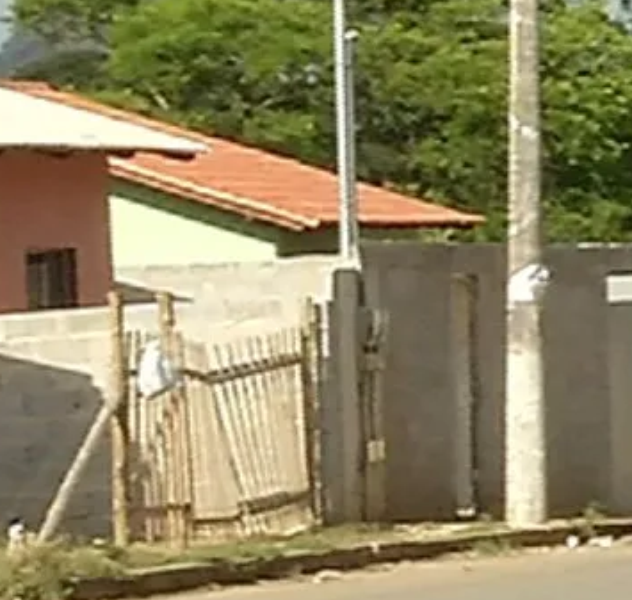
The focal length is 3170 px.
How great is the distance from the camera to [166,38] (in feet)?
190

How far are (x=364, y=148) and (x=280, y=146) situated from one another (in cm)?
162

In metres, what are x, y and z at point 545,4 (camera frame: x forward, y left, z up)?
(58.68, -4.25, 5.47)

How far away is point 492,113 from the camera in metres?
54.9

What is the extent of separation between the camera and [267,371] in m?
26.7

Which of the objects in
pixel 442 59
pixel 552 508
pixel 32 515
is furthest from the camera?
pixel 442 59

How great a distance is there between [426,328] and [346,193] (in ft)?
9.42

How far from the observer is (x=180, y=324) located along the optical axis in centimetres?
2830

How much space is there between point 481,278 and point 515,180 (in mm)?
2223

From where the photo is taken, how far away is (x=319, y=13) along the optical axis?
5722 cm

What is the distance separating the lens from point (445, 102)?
55183 millimetres

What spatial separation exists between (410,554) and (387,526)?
7.93 ft

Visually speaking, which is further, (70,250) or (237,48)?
(237,48)

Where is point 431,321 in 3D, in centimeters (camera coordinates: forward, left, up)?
(2980, -109, -20)

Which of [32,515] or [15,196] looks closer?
[32,515]

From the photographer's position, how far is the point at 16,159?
31.2 m

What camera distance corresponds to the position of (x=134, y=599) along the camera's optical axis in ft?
70.5

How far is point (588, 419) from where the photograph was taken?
32.2 m

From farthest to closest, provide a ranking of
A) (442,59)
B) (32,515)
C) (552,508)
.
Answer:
1. (442,59)
2. (552,508)
3. (32,515)

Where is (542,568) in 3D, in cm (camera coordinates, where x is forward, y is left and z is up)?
(2456, -176, -209)

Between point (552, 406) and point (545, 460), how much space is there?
235cm

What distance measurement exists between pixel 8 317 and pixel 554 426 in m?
6.86

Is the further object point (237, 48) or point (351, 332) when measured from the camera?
point (237, 48)
